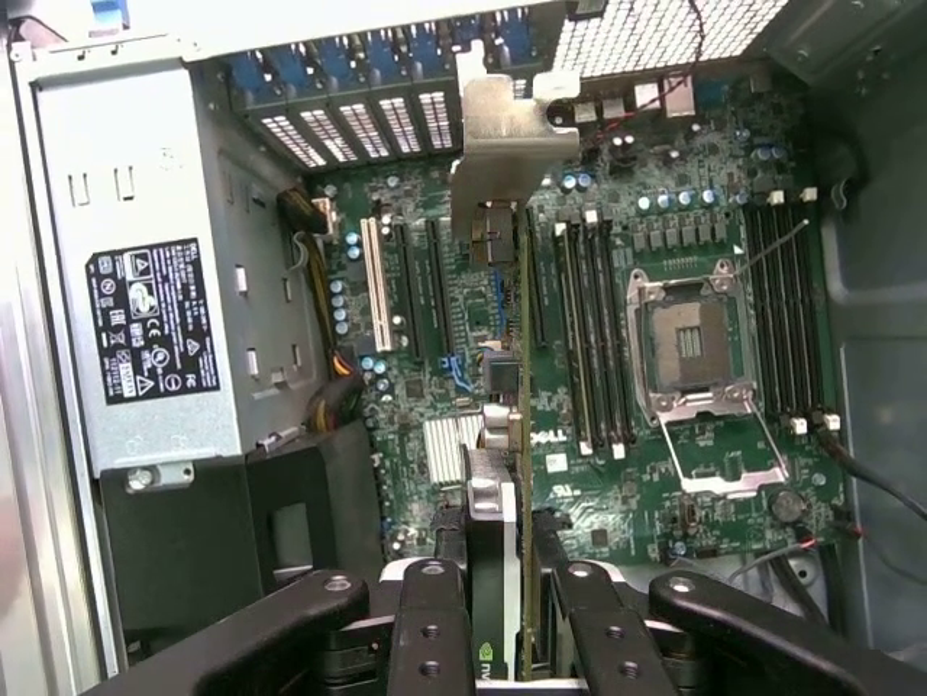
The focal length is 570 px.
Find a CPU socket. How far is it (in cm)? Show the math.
Location: (687, 322)
Edge pixels: (682, 279), (697, 414)
Size in the image = sqrt((697 - 682)**2 + (414 - 279)**2) = 136 px
Real size ~ 8.9 cm
Depth = focal length * real size / size in the image = 570 * 8.9 / 136 = 37.3 cm
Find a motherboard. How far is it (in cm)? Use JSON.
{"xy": [684, 384], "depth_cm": 37.6}
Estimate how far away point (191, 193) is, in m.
0.24
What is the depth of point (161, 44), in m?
0.24
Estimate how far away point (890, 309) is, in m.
0.32
